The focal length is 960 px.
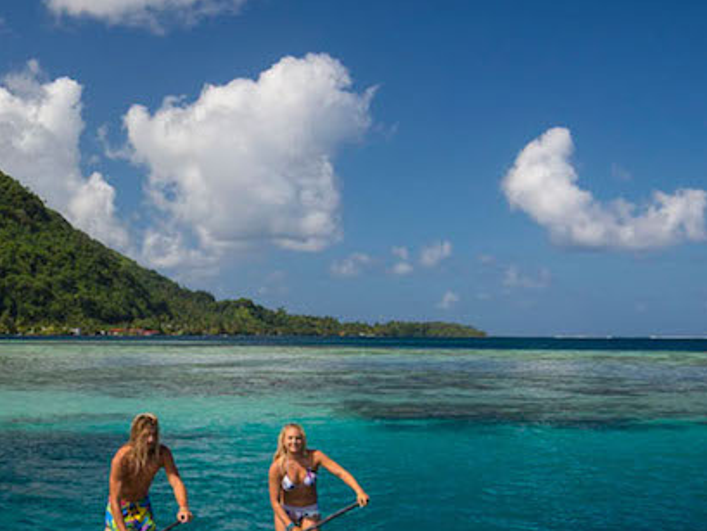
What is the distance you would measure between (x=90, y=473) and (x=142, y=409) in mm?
23108

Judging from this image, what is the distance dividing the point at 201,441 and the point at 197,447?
1.71m

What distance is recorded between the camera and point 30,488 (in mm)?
25221

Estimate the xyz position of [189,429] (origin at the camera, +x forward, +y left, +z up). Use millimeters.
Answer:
(42164, 7386, -7434)

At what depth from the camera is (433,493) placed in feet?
93.7

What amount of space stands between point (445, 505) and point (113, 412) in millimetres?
26439

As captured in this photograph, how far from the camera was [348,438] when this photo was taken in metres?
41.6

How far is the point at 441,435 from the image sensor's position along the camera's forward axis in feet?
145

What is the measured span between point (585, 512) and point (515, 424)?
23.3 metres

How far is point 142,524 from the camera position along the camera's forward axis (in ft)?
42.3

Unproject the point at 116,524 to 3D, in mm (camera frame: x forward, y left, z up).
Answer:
(12697, 3254, -3608)

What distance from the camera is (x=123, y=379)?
7672 cm

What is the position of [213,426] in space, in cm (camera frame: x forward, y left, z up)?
(4385, 654, -753)

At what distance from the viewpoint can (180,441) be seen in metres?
37.8

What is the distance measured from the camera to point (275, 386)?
7397 centimetres

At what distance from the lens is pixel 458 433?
1771 inches

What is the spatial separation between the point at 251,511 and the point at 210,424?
21.2 metres
